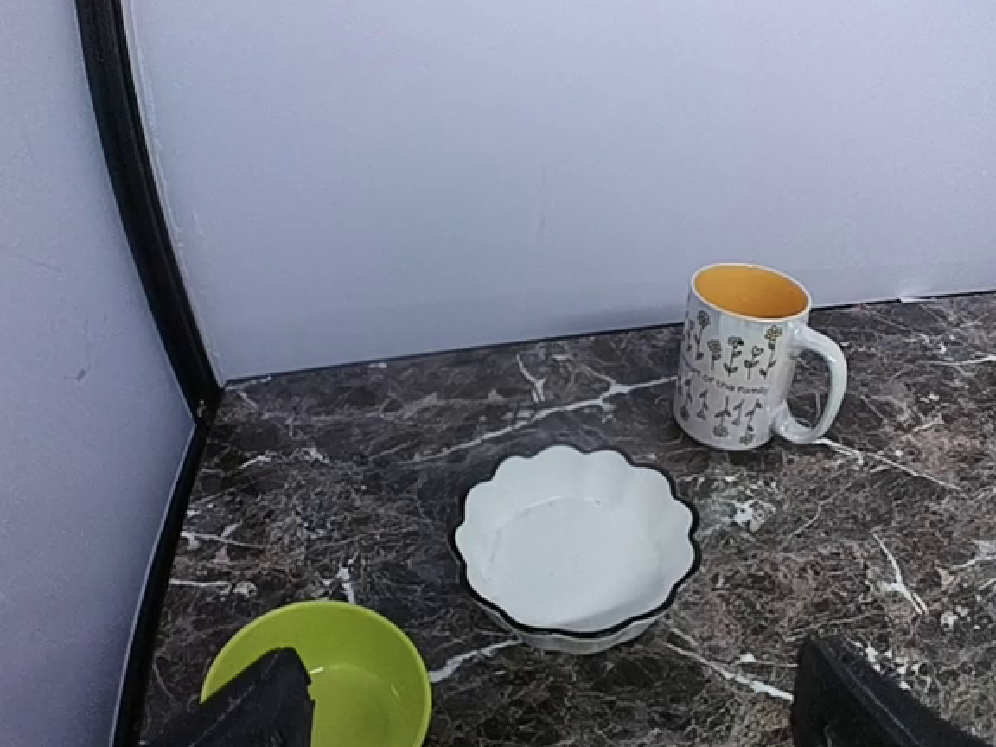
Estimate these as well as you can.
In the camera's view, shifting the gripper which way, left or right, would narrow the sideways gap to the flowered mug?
right
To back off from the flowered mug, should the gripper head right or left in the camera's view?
left
